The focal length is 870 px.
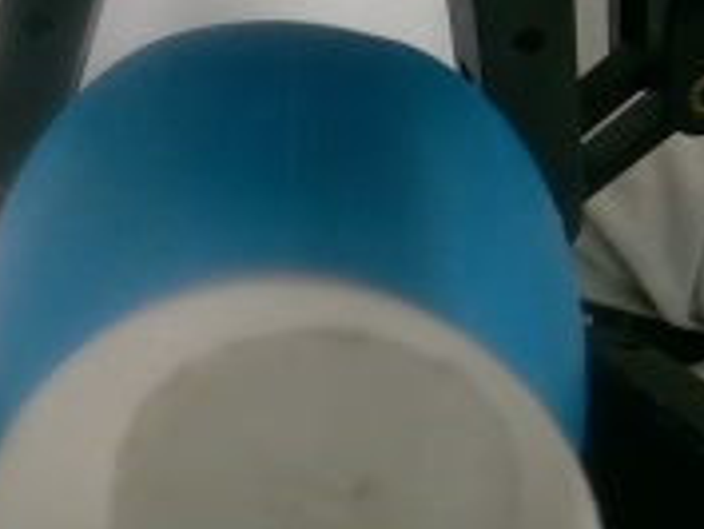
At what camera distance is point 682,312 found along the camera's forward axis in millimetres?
502

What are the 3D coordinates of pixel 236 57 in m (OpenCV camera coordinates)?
(-0.010, -0.017, 0.072)

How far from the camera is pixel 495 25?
105mm

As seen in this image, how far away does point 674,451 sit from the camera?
0.082 meters

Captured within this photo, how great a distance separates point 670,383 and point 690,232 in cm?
39.0

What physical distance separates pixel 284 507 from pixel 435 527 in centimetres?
1.1

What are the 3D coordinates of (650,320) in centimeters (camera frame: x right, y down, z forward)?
(16.7, 3.4, 54.3)

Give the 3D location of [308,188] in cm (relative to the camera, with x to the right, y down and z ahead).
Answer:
(-0.4, -0.6, 6.7)

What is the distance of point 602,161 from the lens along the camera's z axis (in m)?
0.118

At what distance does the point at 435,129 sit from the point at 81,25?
5.0 cm

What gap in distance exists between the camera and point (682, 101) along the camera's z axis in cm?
10.9

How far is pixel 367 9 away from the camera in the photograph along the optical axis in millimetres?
299

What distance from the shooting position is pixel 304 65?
7.2cm

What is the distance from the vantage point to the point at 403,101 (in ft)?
0.241

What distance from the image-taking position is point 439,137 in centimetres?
7.4
